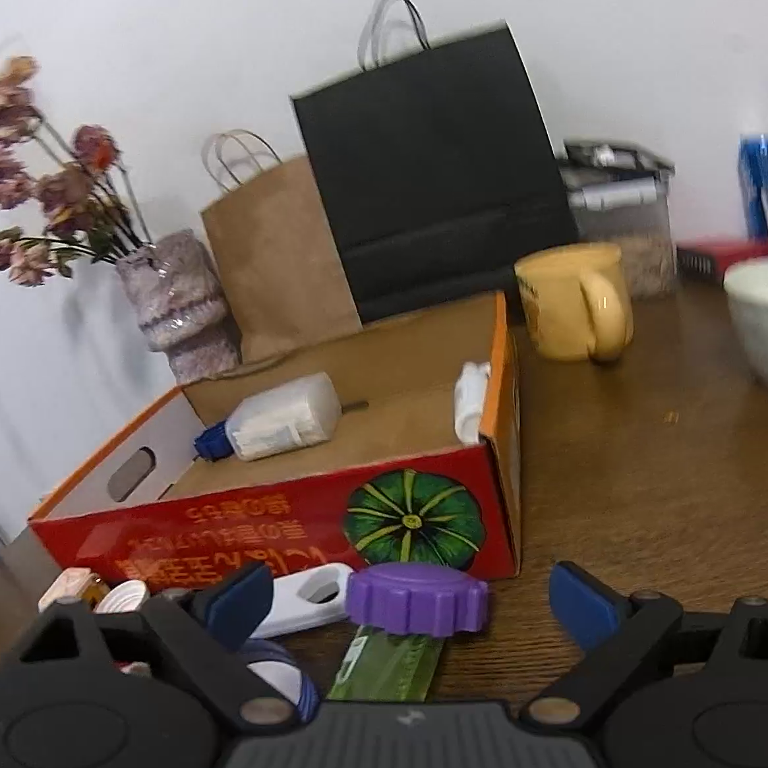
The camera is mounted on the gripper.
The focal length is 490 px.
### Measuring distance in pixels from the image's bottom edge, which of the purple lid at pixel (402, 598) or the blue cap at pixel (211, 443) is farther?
the blue cap

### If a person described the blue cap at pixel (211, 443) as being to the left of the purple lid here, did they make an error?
no

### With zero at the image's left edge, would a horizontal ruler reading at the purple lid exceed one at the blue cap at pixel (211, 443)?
yes

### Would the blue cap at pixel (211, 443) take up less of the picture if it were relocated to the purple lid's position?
no

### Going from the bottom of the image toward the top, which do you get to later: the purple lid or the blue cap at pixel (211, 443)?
the blue cap

